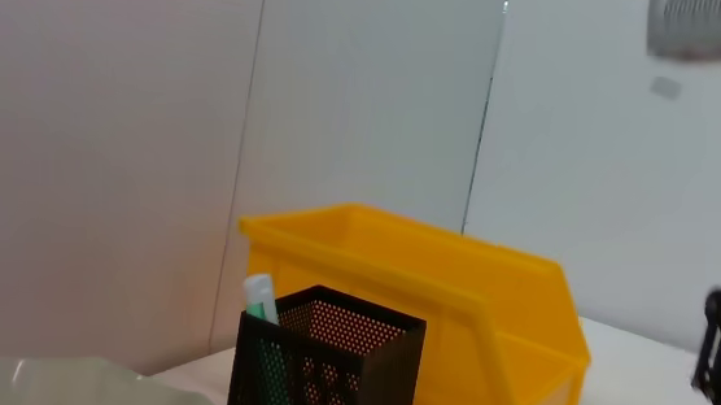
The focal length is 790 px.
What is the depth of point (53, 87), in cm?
45.0
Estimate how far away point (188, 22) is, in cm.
52.5
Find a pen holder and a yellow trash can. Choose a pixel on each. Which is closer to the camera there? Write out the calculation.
Pen holder: pixel (324, 379), depth ≈ 37.2 cm
Yellow trash can: pixel (476, 314), depth ≈ 44.6 cm
Comparison: 37.2 < 44.6
Closer to the camera: pen holder
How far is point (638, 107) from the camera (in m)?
0.858
